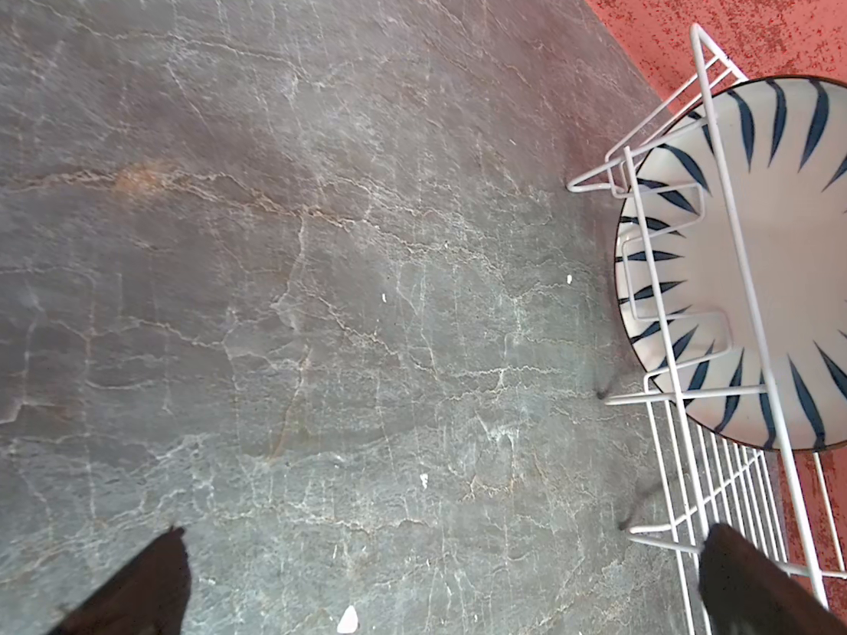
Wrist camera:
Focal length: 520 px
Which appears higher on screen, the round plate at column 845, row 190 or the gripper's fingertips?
the round plate at column 845, row 190

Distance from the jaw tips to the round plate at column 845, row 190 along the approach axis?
20.6cm

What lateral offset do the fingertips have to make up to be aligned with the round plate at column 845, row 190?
right by 22.3cm

